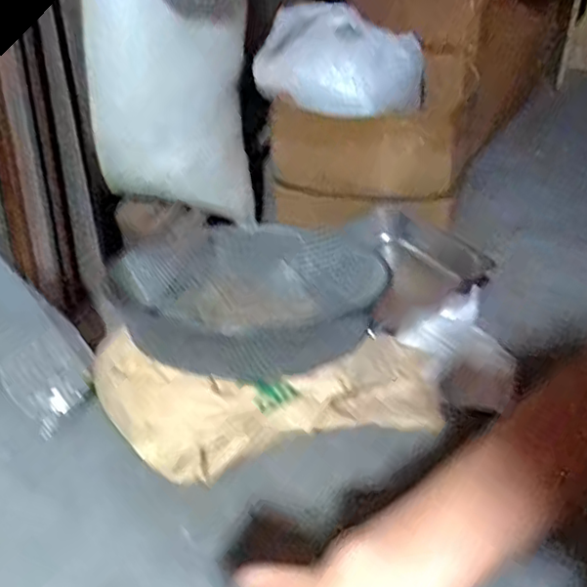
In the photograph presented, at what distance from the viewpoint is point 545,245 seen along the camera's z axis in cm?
113.6

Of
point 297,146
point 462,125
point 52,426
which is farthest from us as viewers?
point 297,146

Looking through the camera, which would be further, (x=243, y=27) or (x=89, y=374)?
(x=243, y=27)

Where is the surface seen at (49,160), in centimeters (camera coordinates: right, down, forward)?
(-40.9, -22.3, 108.6)

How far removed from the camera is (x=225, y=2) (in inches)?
42.63

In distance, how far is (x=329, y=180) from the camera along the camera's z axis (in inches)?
51.87

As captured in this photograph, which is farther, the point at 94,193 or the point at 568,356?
the point at 94,193

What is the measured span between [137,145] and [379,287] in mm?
540

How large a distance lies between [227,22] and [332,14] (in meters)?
0.186

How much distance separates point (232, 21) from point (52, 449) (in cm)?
77.5

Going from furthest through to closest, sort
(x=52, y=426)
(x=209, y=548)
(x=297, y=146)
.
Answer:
1. (x=297, y=146)
2. (x=52, y=426)
3. (x=209, y=548)

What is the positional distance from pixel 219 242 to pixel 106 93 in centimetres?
36.4

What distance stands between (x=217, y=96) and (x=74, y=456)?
2.201 feet

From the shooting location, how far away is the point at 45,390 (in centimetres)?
103.7

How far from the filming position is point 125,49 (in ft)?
3.582

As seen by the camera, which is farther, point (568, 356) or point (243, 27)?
point (243, 27)

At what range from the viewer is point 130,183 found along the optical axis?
125.9 cm

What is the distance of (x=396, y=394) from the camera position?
1019 mm

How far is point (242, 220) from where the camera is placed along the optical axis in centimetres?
133.9

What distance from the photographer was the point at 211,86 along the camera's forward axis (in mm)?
1162

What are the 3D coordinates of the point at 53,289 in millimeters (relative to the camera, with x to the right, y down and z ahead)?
(-439, -7, 1183)

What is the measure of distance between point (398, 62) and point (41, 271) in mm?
737

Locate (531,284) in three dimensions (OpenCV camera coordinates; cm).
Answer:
(46.9, -1.7, 126.6)
